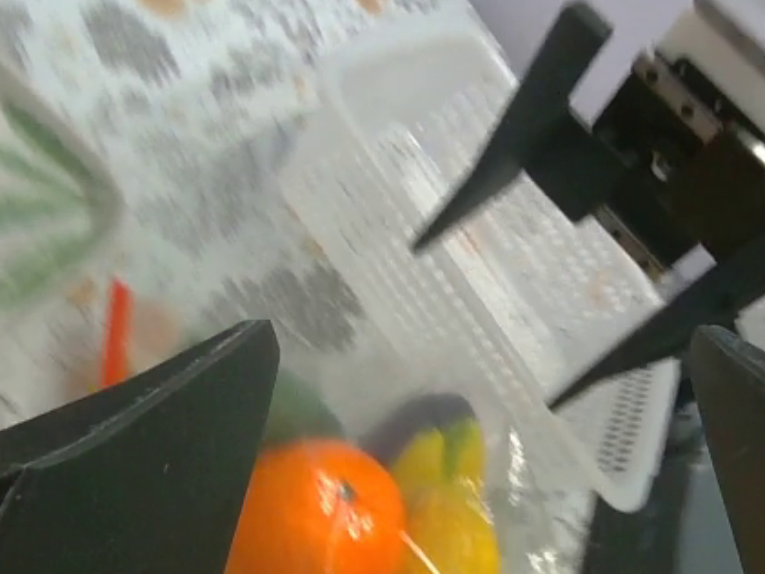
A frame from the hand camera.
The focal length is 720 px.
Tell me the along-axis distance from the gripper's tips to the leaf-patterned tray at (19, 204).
14.5 cm
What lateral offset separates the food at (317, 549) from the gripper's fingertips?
Left 5.9 cm
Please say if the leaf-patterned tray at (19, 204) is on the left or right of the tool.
Left
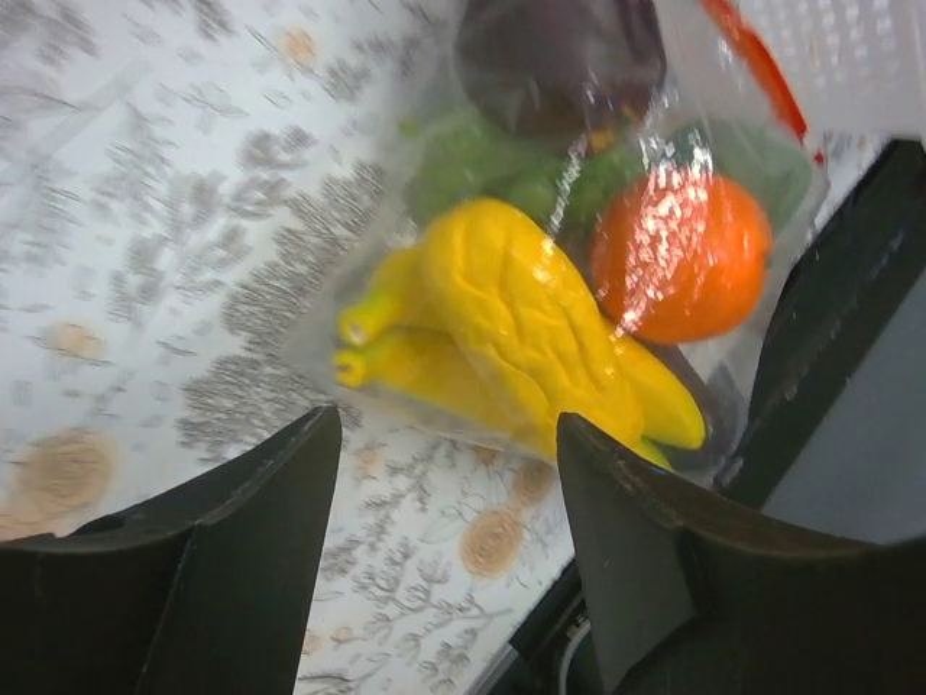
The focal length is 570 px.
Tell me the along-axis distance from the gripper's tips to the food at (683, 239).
8.8 cm
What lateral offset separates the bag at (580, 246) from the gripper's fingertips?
Right 4.8 cm
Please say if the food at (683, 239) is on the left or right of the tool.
Right
